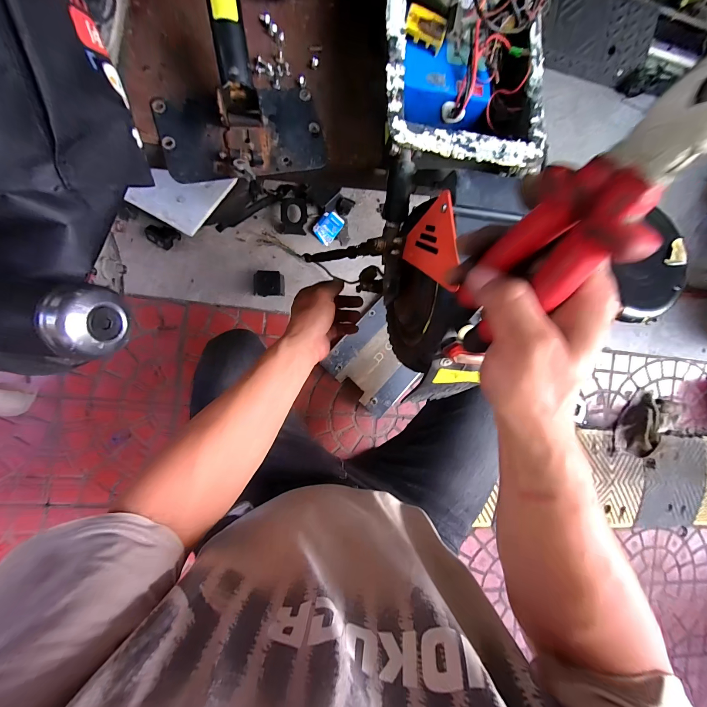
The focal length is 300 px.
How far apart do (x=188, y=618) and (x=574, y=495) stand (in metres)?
0.28

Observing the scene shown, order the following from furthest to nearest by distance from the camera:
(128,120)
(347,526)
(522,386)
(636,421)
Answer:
(636,421) → (347,526) → (128,120) → (522,386)

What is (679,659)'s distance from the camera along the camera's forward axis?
103.1cm

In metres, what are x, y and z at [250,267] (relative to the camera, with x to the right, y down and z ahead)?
(-0.263, -0.218, 0.767)

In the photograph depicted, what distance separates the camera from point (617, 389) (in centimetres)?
95.6

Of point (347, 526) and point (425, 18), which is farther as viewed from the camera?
point (425, 18)

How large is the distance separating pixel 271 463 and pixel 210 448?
0.19 m

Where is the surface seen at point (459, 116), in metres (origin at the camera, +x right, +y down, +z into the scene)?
(0.150, -0.338, 0.430)

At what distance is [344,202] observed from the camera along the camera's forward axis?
79.6 centimetres

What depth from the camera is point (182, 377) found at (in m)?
0.74

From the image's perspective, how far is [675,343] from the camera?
0.99m

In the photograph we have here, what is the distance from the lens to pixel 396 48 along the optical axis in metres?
0.37

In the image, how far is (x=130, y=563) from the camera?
22.8cm

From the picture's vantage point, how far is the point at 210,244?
0.76 metres

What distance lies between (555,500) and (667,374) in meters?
1.19

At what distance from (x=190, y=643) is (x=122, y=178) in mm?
333

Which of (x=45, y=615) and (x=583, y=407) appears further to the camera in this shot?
(x=583, y=407)

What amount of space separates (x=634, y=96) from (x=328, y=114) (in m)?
1.36

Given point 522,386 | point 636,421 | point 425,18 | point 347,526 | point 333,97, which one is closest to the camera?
point 522,386

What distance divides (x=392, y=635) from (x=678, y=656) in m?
1.56

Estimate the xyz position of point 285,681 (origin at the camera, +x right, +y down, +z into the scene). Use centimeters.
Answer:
(-4.0, 19.5, 17.9)

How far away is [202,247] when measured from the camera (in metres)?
0.75

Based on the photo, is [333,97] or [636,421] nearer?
[333,97]
